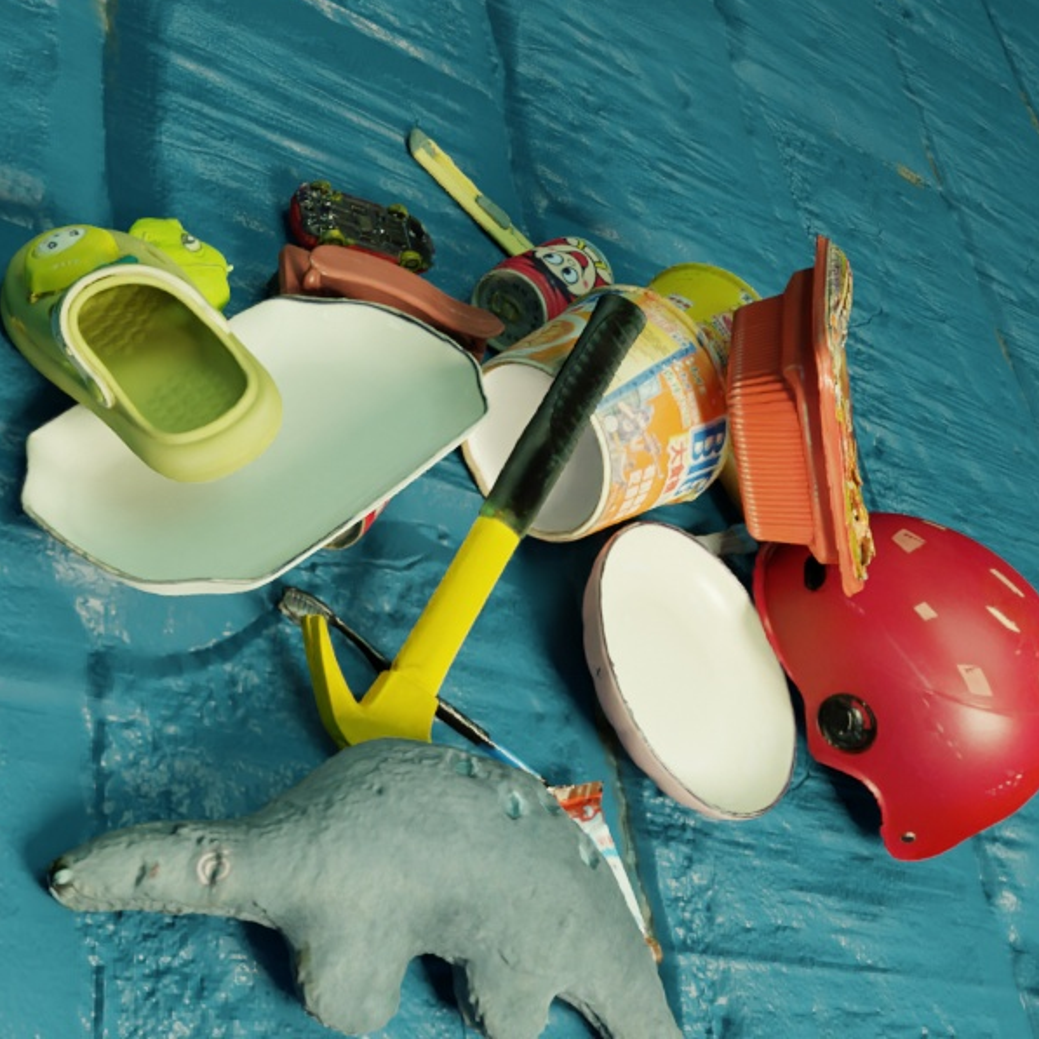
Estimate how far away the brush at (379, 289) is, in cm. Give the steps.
Edge pixels: (279, 258), (502, 329)
Physical span across the view ≈ 14.4 cm
Span in the image = √((502 - 279)² + (329 - 258)²) = 234 px
Focal length ≈ 1600 px
Depth = focal length × physical span / span in the image = 1600 × 14.4 / 234 = 98.5 cm
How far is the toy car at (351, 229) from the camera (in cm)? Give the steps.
Edge pixels: (288, 207), (432, 241)
Physical span across the view ≈ 9.6 cm
Span in the image = √((432 - 288)² + (241 - 207)²) = 148 px
Depth = focal length × physical span / span in the image = 1600 × 9.6 / 148 = 103.8 cm
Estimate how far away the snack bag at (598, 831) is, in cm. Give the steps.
Edge pixels: (553, 786), (661, 961)
Physical span across the view ≈ 11.2 cm
Span in the image = √((661 - 553)² + (961 - 786)²) = 206 px
Depth = focal length × physical span / span in the image = 1600 × 11.2 / 206 = 87.0 cm
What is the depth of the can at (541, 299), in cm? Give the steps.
Edge pixels: (489, 347), (612, 271)
Physical span across the view ≈ 10.0 cm
Span in the image = √((612 - 489)² + (347 - 271)²) = 145 px
Depth = focal length × physical span / span in the image = 1600 × 10.0 / 145 = 110.3 cm
